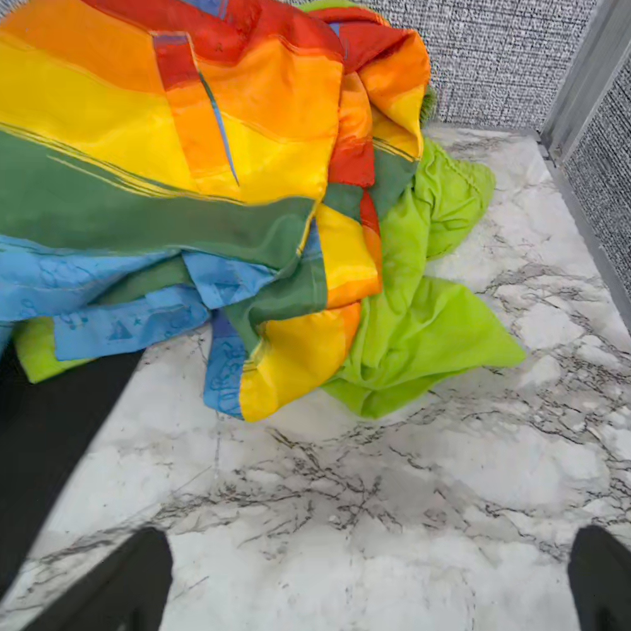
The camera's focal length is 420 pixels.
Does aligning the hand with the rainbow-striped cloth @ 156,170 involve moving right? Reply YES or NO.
NO
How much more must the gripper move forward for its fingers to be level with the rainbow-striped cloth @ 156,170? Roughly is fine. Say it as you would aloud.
seven inches
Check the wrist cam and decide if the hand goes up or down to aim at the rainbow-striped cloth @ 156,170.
up
